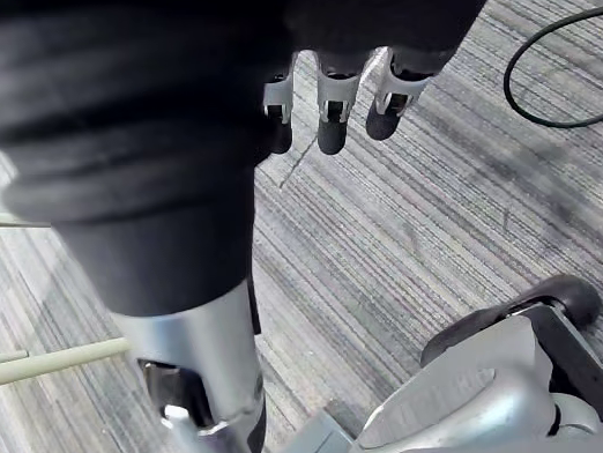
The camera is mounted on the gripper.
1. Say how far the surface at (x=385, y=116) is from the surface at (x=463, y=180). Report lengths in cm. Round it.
Roughly 33 cm.
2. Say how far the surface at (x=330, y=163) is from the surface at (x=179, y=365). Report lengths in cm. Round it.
Roughly 47 cm.
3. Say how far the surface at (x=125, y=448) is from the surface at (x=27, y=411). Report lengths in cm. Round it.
Roughly 37 cm.
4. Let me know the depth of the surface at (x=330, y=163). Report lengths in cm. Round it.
Estimated at 52 cm.
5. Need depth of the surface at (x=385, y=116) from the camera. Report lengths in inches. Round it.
Close to 6 in.
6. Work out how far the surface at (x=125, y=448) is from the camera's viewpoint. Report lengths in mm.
Roughly 673 mm.
